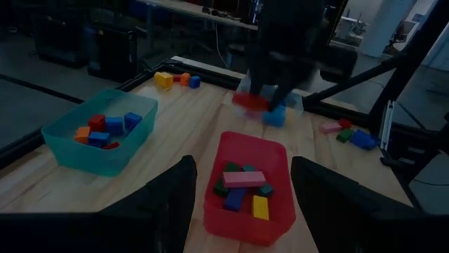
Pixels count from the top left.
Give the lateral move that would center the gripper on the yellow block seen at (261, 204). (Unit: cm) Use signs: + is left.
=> -4.7
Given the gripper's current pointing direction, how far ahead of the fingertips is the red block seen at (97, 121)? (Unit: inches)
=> 12.7
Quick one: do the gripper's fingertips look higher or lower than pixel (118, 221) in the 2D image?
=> higher
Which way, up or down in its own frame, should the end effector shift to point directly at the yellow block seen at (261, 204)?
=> down
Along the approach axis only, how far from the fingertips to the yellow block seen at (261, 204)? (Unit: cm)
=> 21.3
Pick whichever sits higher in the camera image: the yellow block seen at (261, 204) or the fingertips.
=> the fingertips
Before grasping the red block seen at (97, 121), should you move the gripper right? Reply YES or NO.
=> NO
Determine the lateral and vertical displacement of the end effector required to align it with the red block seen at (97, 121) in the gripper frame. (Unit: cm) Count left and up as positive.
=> 26.3, -8.3
